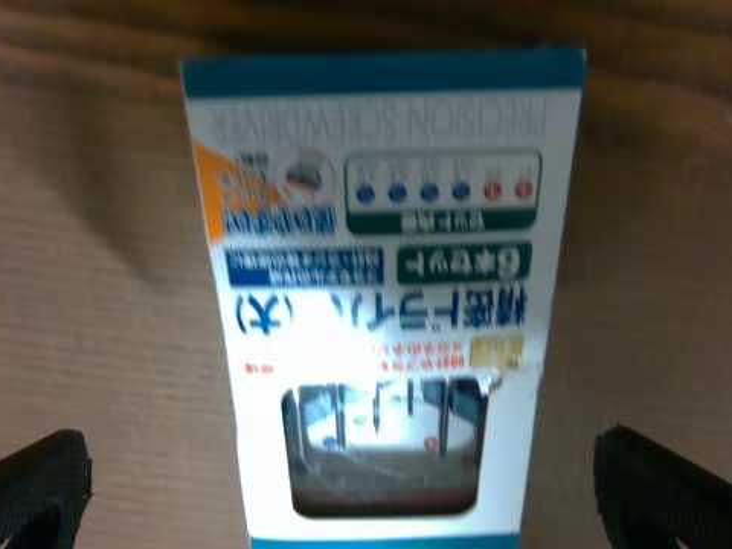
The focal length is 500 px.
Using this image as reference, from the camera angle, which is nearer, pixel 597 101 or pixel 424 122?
pixel 424 122

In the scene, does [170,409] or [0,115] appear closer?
[0,115]

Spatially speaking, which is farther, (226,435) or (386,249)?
(226,435)

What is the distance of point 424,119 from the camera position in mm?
93

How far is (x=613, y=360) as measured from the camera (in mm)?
141

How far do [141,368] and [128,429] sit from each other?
2.4 centimetres

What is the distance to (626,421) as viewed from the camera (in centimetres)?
15.0

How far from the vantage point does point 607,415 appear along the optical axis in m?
0.149

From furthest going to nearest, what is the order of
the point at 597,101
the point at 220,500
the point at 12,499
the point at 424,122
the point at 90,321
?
1. the point at 220,500
2. the point at 90,321
3. the point at 597,101
4. the point at 424,122
5. the point at 12,499

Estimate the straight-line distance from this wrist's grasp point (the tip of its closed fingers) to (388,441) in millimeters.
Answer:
36

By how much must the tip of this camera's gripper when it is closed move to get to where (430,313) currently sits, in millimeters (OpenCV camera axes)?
(17, -25, 13)

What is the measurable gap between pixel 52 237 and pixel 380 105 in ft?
0.305

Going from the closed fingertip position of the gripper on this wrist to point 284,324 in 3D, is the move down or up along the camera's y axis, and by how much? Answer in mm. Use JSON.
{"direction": "up", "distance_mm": 23}

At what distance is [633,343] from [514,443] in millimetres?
46

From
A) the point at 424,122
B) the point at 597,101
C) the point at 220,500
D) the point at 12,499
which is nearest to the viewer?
the point at 12,499

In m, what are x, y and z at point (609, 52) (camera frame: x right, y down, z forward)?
(0.054, -0.049, 0.110)

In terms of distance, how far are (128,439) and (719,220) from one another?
0.177 m

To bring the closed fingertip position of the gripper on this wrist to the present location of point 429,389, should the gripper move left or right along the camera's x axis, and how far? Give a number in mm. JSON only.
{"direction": "right", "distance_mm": 18}

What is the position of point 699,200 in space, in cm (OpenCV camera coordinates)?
(8.2, -1.8, 12.3)

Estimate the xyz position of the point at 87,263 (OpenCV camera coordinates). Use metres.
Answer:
(-0.074, -0.003, 0.128)

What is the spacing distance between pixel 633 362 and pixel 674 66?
7.8 centimetres

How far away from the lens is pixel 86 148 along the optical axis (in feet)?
0.384

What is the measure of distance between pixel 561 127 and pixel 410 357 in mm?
57

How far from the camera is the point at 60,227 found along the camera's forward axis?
12.5 cm

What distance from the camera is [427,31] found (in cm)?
10.8

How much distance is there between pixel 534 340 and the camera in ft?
0.372

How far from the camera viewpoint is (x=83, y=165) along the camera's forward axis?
119 mm
